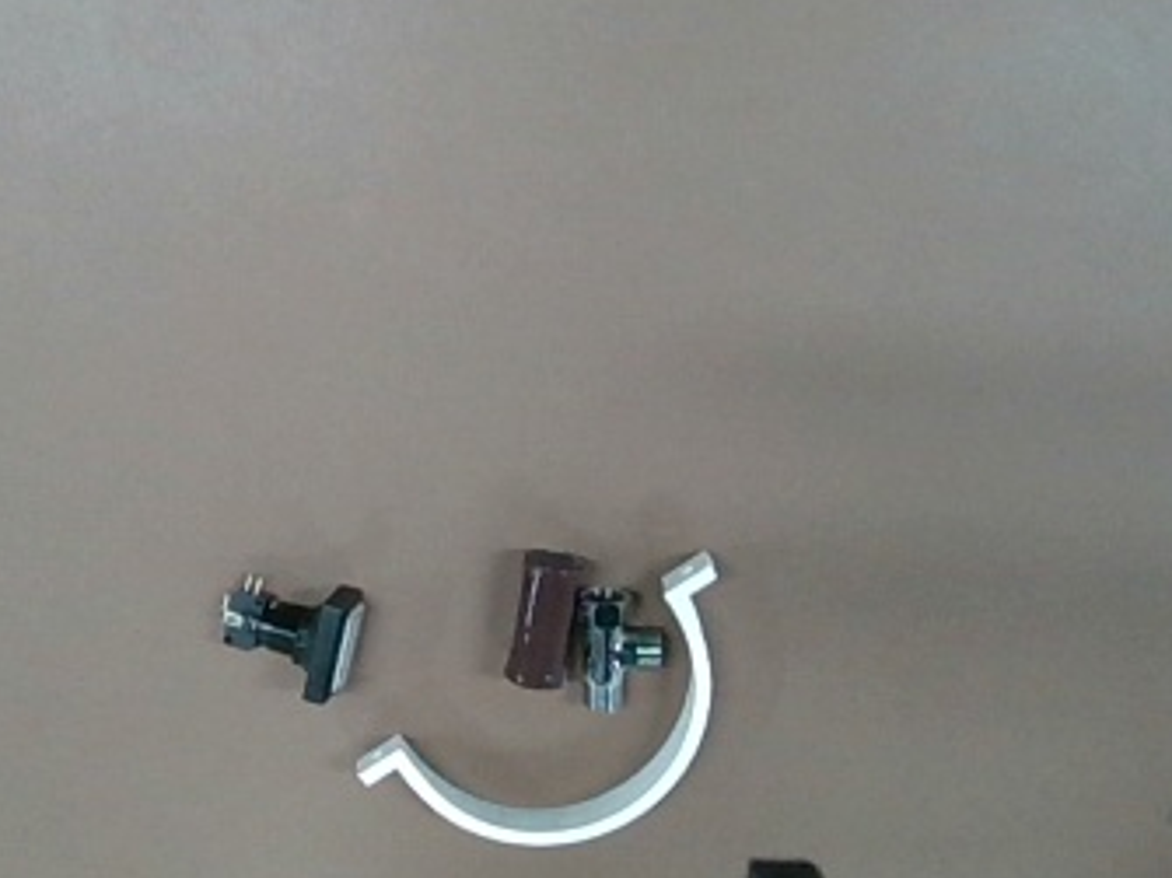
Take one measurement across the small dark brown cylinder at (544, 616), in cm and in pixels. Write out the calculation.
Physical size ≈ 6.5 cm
Opposite edges: (529, 688), (559, 554)
Size in the image = √((559 − 529)² + (688 − 554)²) = 137 px
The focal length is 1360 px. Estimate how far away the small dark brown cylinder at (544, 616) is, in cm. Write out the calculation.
Distance = focal length × physical size ÷ size in the image = 1360 × 6.5 ÷ 137 = 64.5 cm
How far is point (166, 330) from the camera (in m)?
0.641
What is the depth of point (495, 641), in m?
0.663
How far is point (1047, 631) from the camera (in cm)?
64.9
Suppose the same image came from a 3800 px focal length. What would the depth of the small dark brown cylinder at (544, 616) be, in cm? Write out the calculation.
Distance = focal length × physical size ÷ size in the image = 3800 × 6.5 ÷ 137 = 180.3 cm
